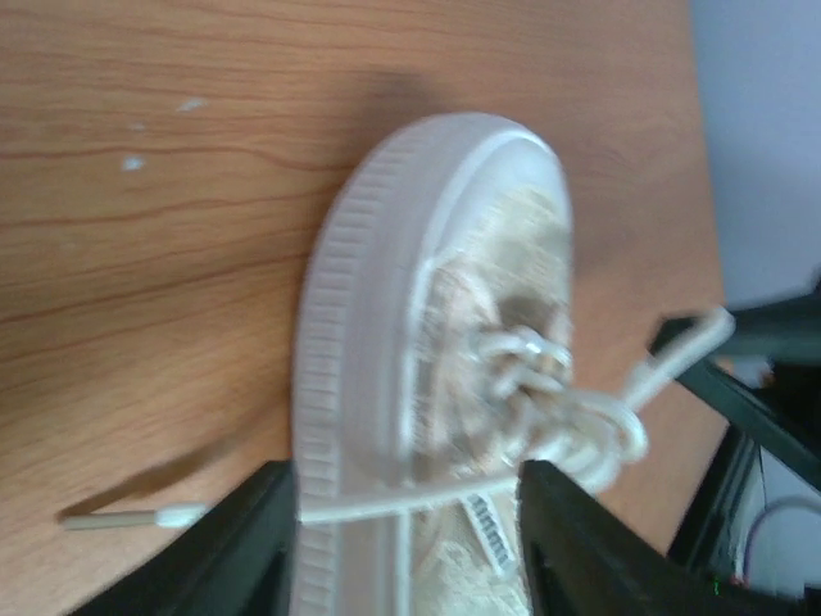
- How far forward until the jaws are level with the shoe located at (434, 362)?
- 0.046 m.
